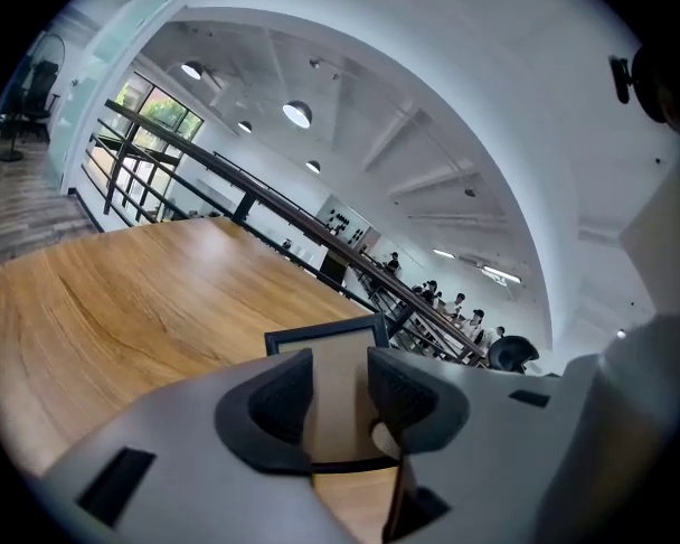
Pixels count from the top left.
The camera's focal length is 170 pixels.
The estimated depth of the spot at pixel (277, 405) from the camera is 0.072 m.
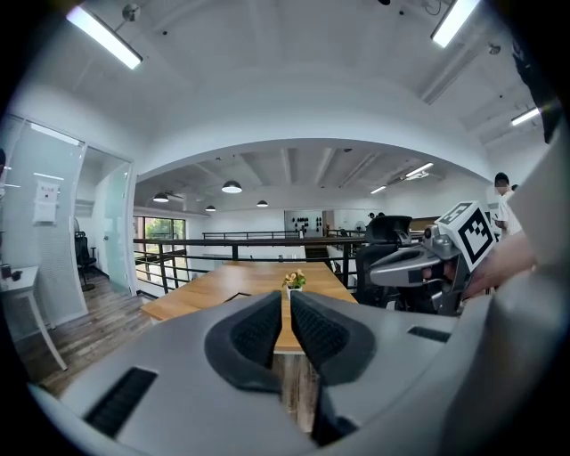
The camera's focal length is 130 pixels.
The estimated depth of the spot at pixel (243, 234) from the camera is 6.566 m.
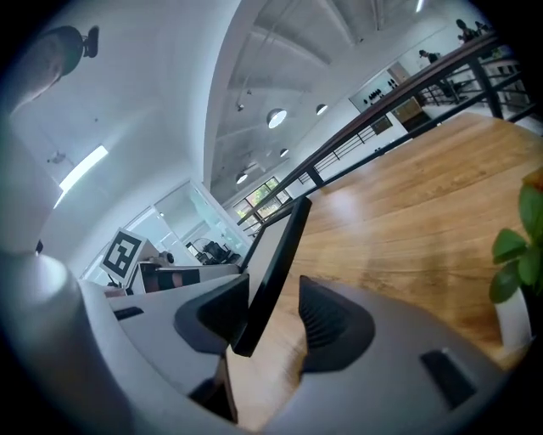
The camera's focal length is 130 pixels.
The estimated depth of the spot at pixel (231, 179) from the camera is 4.982 m.
